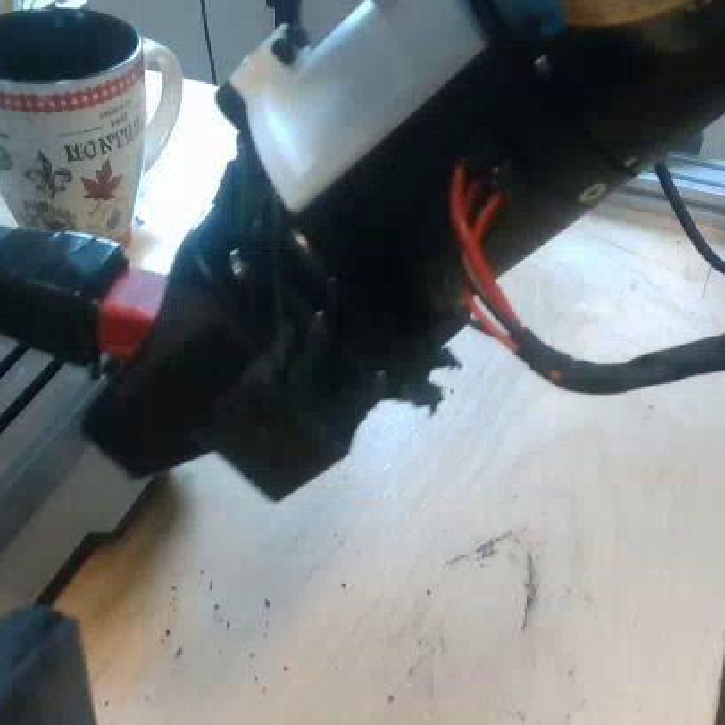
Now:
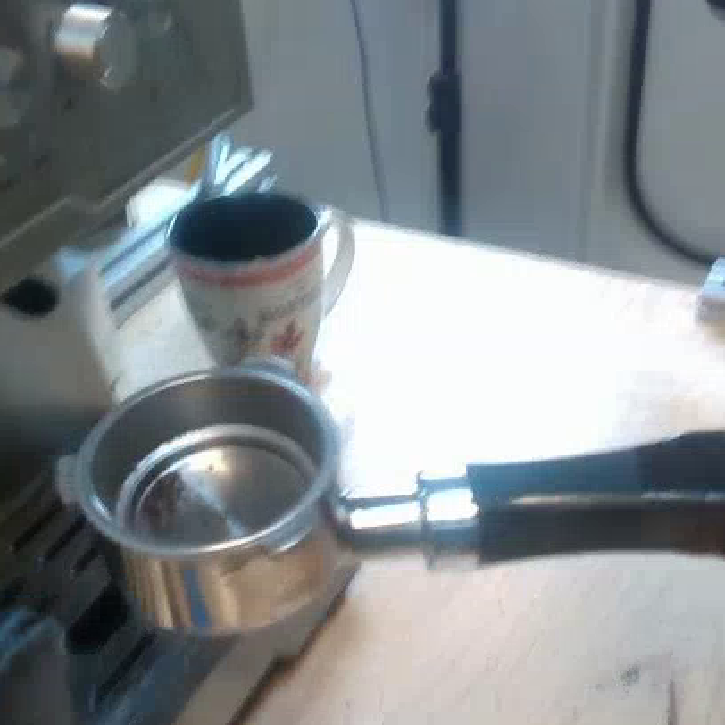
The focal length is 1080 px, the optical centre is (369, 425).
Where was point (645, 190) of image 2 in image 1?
hidden
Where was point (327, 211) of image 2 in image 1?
[151, 42]
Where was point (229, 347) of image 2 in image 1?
[29, 191]
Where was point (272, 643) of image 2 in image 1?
[82, 518]
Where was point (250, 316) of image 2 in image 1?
[55, 152]
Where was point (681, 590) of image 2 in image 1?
[539, 461]
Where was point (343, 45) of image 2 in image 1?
out of view
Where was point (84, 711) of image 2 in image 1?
out of view
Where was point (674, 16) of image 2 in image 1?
out of view
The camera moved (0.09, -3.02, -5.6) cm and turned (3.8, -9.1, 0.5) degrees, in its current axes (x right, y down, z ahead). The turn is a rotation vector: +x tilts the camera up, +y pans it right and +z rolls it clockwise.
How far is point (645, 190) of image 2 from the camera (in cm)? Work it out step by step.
In image 1: hidden, so can't triangulate
Depth ≈ 141.4 cm
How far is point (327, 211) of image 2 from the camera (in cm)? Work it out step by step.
In image 1: (151, 42)
Lens distortion: small
Corrected for the turn = (151, 42) rotated by (-3.8, 9.1, -0.5) degrees = (325, 128)
Disparity in y = 128 - 211 = -83 px
Pixels from centre = 128 - 425 = -297 px
Depth = (focal length × move down - pixels from centre × move ahead) / disparity = (1080 × (-3.02) - (-297) × (-5.6)) / (-83) = (-3261.6 - 1663.2) / (-83) = -4924.8 / (-83) = 59.3 cm
